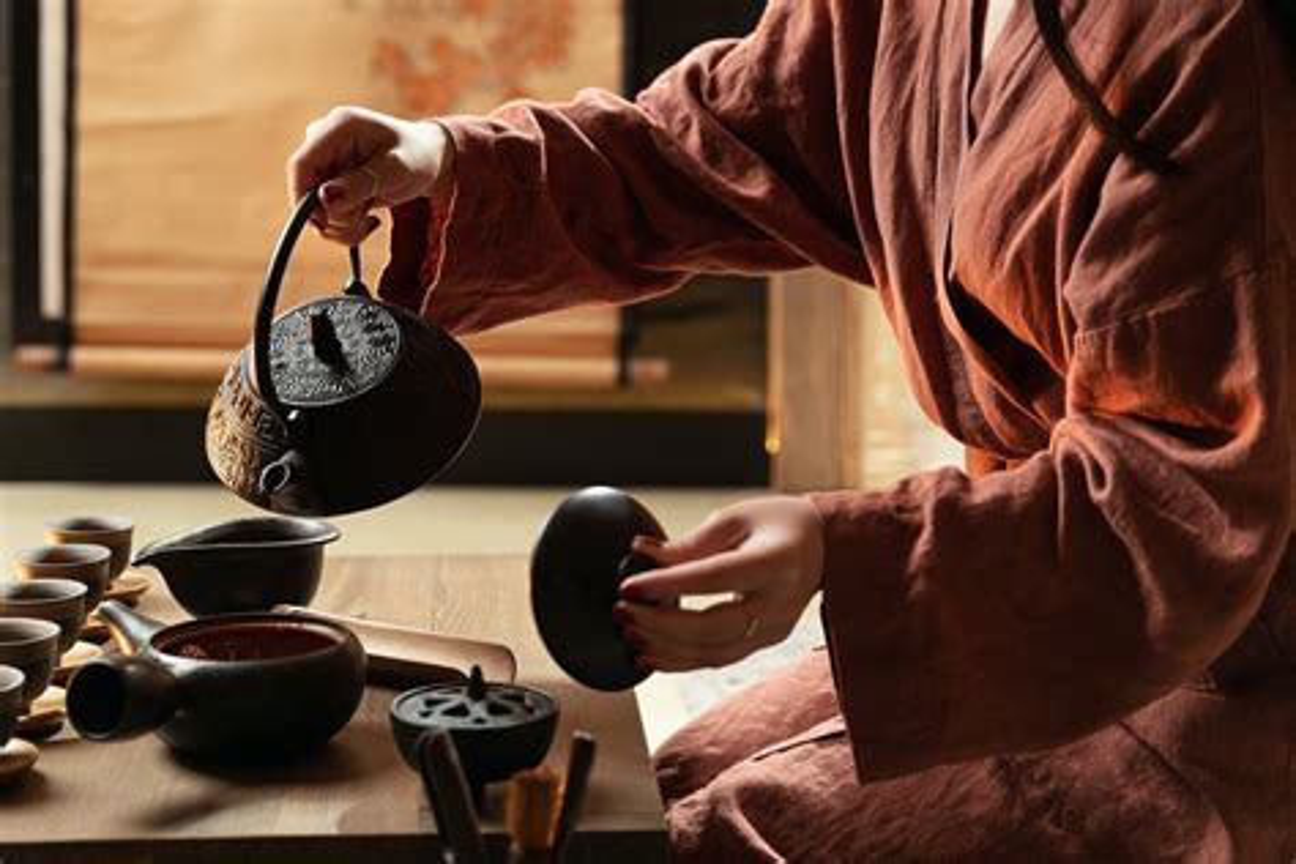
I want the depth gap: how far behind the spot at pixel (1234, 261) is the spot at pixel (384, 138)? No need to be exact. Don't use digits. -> thirty-seven centimetres
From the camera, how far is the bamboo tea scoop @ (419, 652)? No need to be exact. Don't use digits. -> two hundred five centimetres
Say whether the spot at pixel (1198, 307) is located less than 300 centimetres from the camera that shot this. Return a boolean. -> true
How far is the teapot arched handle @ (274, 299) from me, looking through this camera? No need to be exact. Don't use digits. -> one hundred ninety-two centimetres
